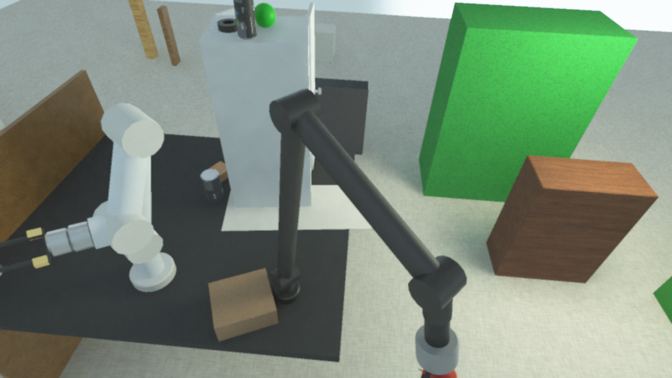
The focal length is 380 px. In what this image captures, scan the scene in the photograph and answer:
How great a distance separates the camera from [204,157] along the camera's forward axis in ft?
5.536

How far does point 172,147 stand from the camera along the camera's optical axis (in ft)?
5.698

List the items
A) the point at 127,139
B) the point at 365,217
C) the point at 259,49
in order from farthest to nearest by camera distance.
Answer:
the point at 259,49 > the point at 127,139 > the point at 365,217

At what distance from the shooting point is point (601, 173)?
67.18 inches

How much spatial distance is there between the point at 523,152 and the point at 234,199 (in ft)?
5.608

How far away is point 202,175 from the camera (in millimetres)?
1417

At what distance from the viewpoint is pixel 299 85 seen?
113.2 centimetres

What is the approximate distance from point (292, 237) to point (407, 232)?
0.410 m

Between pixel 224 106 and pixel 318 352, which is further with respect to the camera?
pixel 224 106

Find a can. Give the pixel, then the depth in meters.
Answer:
[212,185], 1.422 meters

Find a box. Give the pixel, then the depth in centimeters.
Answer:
[242,304], 108.0 centimeters

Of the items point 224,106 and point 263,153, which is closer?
point 224,106

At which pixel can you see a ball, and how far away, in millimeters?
(265, 15), 1072 millimeters

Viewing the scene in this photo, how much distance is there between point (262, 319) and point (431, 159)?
5.281 feet

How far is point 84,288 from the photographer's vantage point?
1187 mm

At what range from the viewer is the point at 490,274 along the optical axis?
207.6cm

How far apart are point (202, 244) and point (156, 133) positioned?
0.520m

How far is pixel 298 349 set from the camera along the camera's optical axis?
1066mm

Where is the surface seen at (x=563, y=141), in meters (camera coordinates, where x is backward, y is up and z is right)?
(-2.149, 0.272, 1.300)

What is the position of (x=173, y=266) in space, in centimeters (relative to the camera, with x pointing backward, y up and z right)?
(-122.0, -25.2, -52.6)
